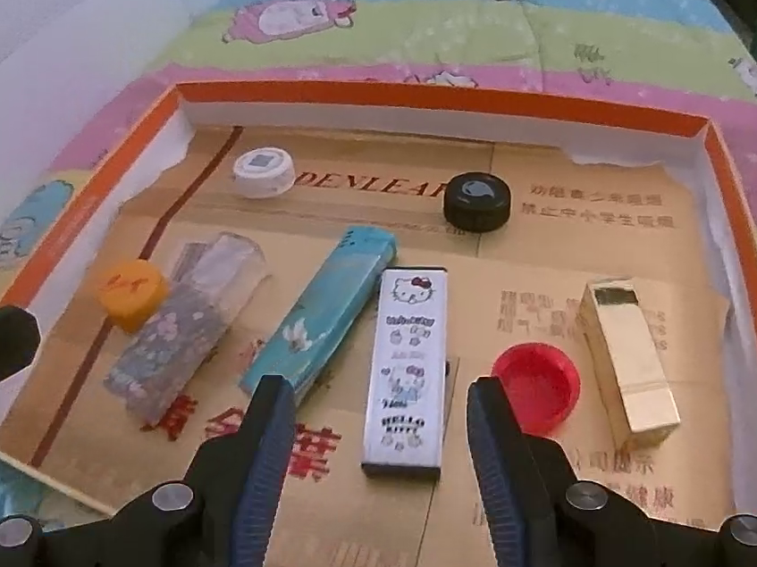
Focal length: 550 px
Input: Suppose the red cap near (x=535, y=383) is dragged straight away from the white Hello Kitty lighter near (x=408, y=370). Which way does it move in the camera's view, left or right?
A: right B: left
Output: A
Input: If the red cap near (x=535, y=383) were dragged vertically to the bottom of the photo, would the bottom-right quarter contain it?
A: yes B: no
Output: A
